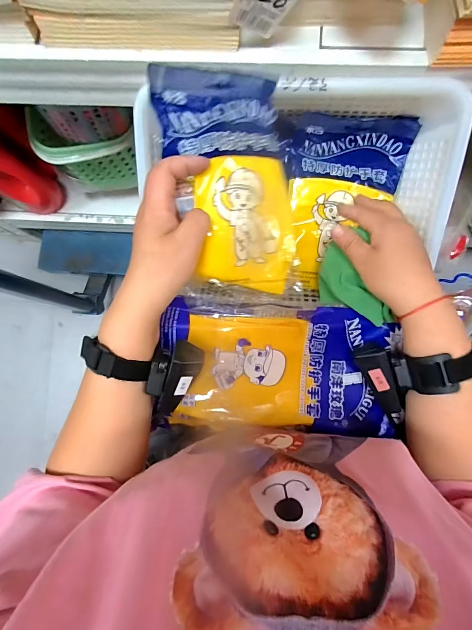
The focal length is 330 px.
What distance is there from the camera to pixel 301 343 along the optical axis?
36.4cm

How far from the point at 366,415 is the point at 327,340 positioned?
0.10m

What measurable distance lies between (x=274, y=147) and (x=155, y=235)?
0.16m

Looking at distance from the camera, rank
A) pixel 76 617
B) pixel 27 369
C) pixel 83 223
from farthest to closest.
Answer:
pixel 27 369
pixel 83 223
pixel 76 617

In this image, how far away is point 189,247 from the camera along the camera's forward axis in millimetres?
285

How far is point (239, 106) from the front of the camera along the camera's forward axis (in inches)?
12.75

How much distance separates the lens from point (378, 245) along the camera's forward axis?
1.052 feet

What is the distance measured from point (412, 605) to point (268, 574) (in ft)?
0.23

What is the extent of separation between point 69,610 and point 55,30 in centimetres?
45.1

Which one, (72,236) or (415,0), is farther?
(72,236)

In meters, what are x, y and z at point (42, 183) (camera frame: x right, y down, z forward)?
(-0.415, -0.280, 0.705)

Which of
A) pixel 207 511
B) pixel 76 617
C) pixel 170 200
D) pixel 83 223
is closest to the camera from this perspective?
pixel 76 617

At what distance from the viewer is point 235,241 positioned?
0.33m

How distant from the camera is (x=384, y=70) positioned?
31.7 centimetres

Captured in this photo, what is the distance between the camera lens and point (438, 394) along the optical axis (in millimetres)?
301

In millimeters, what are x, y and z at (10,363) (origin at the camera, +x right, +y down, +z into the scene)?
(-711, 153, 1038)

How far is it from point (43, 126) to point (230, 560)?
2.330ft

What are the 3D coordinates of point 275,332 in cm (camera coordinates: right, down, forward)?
(4.4, 1.9, 36.9)

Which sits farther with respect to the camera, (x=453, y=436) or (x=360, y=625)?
(x=453, y=436)

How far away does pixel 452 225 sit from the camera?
2.071 ft

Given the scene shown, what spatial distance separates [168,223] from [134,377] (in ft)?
0.45

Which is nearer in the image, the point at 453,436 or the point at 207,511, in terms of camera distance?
the point at 207,511

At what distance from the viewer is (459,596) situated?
15.8cm
